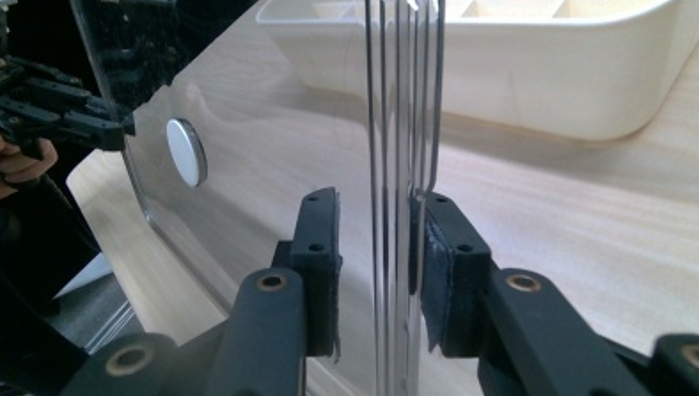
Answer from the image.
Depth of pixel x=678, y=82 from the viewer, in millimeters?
Approximately 207 millimeters.
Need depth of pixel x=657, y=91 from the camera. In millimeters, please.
Approximately 183 millimeters.
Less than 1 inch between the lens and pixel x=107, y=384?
Nope.
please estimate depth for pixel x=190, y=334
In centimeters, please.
Approximately 24.5 centimeters.
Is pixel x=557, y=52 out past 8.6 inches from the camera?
Nope.
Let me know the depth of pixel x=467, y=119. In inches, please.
Approximately 10.0 inches.
